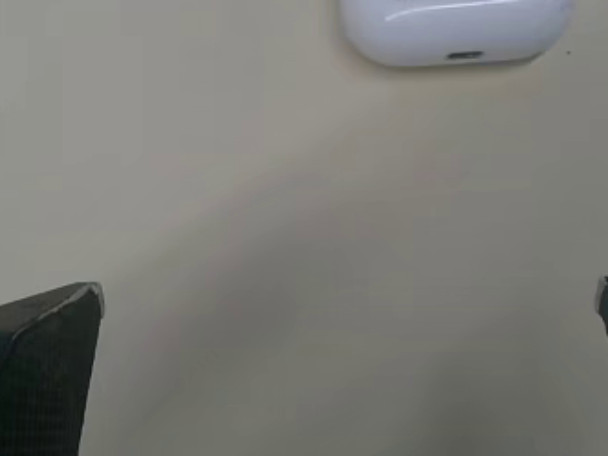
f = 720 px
1. Distance of the spot at (414, 121) from camera < 9.4 centimeters? Yes or no?
No
2. Not the pixel distance, the real one: how far is the spot at (337, 66) from the spot at (423, 46), in cm?
2.3 centimeters
3. What's the depth to the spot at (385, 0), in cm?
14.5 centimeters
4. Work out how far the spot at (321, 59) is from the camera's viewpoint. Measure in cm.
16.5 centimeters
5. How far is the spot at (337, 66) from me, looking through this camera, in cm?
16.4 centimeters
6. How far is the spot at (57, 374) from me, looking through this camera, in cm?
8.2 centimeters
